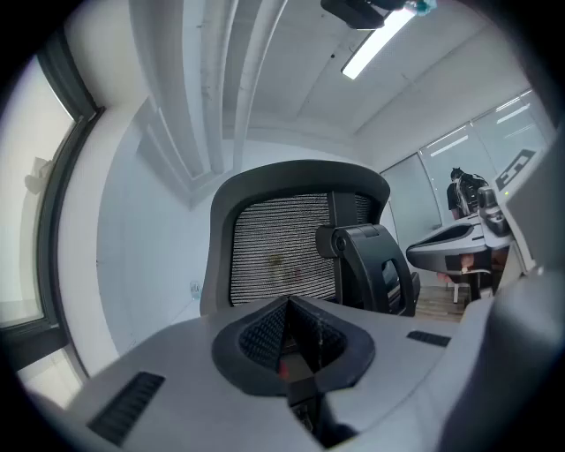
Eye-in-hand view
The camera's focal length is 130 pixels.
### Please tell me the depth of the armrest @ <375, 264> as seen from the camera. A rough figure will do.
About 0.09 meters

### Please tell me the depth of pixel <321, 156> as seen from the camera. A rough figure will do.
About 1.82 meters

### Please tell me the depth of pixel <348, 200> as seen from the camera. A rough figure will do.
About 0.13 meters

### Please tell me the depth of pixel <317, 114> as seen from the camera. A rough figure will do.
About 1.70 meters

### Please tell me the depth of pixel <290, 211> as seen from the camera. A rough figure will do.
About 0.13 meters

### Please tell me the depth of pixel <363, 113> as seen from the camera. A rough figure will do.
About 1.59 meters

